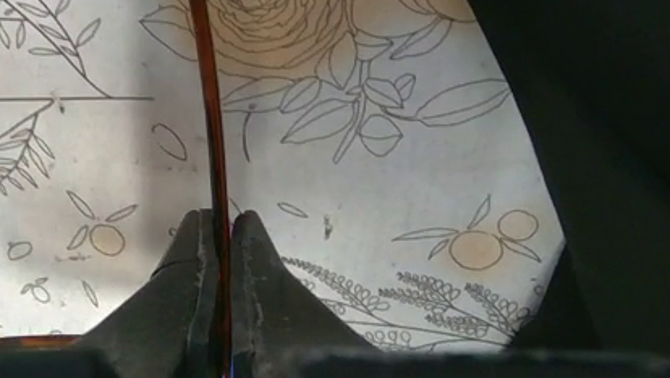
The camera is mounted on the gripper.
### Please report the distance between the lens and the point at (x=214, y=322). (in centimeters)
9.1 centimeters

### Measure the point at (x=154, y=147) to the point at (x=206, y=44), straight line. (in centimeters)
2.9 centimeters

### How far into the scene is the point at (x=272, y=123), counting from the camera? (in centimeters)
15.6 centimeters

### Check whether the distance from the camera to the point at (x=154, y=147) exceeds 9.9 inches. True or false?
False

